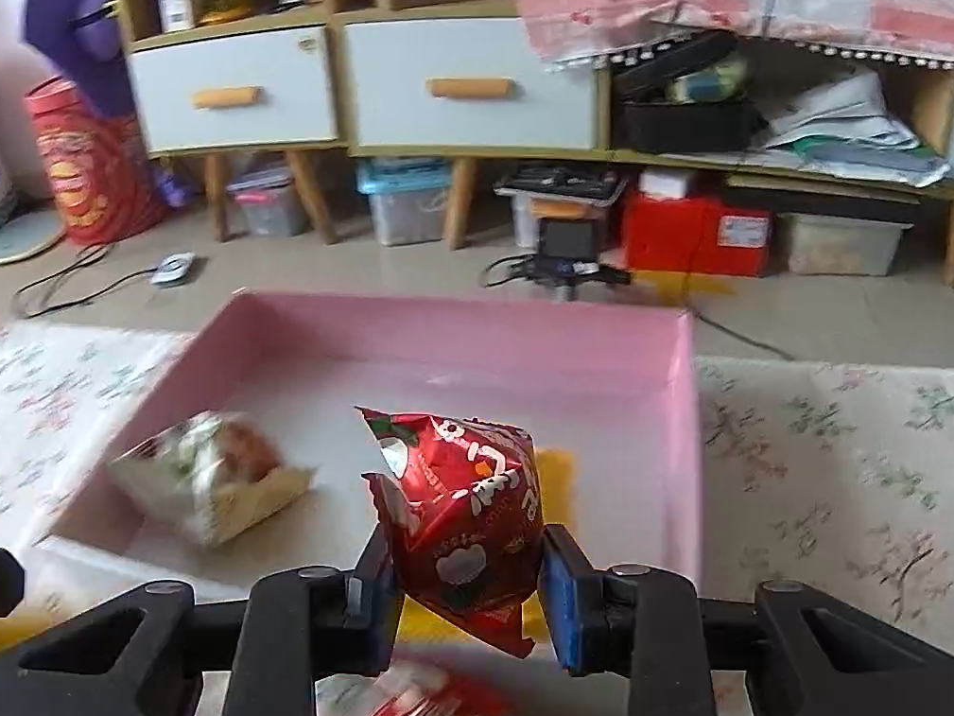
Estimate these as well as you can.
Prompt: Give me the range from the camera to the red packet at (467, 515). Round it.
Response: 12 cm

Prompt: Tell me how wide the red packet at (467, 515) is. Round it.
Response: 3 cm

